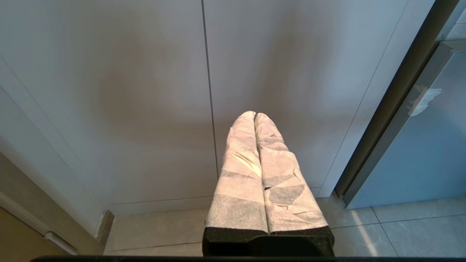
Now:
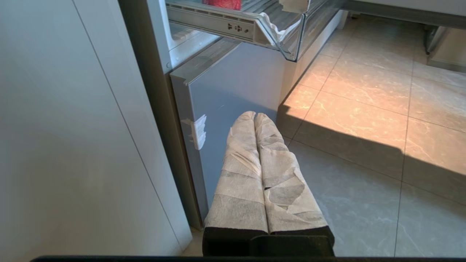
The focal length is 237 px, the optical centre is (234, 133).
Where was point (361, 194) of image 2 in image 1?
[440, 219]
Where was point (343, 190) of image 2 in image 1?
[417, 208]
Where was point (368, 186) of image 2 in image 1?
[452, 214]
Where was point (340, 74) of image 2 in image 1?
hidden
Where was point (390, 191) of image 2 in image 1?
out of view
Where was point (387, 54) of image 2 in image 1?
out of view
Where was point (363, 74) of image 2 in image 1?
out of view
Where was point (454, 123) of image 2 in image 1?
out of view
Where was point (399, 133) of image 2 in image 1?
out of view
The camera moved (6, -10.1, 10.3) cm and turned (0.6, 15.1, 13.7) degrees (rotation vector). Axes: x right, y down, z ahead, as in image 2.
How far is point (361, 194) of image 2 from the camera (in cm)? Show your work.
Match in image 1: (440, 219)
Lens distortion: small
Without the rotation = (440, 219) rotated by (-0.6, -15.1, -13.7) degrees = (361, 171)
Disparity in y = 171 - 194 = -23 px
Pixels from centre = 171 - 133 = 38 px
Depth = (focal length * move down - pixels from centre * move ahead) / disparity = (237 * (-10.1) - 38 * 10.3) / (-23) = (-2393.7 - 391.4) / (-23) = -2785.1 / (-23) = 121.1 cm
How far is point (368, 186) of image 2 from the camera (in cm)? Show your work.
Match in image 1: (452, 214)
Lens distortion: small
Without the rotation = (452, 214) rotated by (-0.6, -15.1, -13.7) degrees = (368, 164)
Disparity in y = 164 - 186 = -22 px
Pixels from centre = 164 - 133 = 31 px
Depth = (focal length * move down - pixels from centre * move ahead) / disparity = (237 * (-10.1) - 31 * 10.3) / (-22) = (-2393.7 - 319.3) / (-22) = -2713 / (-22) = 123.3 cm
